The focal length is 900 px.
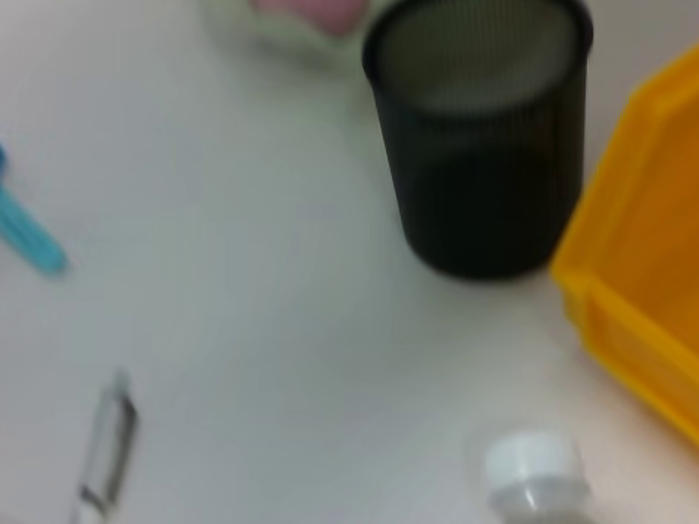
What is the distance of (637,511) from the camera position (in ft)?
1.035

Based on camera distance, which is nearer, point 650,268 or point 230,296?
point 650,268

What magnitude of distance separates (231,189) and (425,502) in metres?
0.198

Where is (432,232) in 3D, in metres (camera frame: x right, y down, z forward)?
(0.035, -0.012, 0.373)

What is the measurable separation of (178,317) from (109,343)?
33 mm

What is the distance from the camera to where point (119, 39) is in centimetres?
56.1

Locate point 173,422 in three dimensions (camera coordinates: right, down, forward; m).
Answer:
(-0.073, 0.067, 0.374)

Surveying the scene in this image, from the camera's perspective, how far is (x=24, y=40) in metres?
0.580

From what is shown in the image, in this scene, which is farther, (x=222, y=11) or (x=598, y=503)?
(x=222, y=11)

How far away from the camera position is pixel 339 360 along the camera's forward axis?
37.7 cm

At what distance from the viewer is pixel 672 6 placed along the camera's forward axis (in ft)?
1.573

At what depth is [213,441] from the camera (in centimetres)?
36.4

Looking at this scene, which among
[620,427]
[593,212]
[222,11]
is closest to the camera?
[593,212]

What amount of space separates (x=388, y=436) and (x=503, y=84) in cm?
15.1

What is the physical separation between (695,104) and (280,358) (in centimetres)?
19.3

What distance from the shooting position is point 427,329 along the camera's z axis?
379 mm

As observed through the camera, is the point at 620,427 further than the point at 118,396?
No

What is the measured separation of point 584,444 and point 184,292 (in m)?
0.193

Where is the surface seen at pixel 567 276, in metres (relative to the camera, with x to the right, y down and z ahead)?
(0.074, 0.005, 0.308)

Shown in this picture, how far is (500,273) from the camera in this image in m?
0.381

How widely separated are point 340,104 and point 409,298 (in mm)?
138

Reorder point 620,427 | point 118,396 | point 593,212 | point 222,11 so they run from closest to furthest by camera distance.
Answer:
point 593,212, point 620,427, point 118,396, point 222,11

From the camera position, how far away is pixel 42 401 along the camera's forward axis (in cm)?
39.3
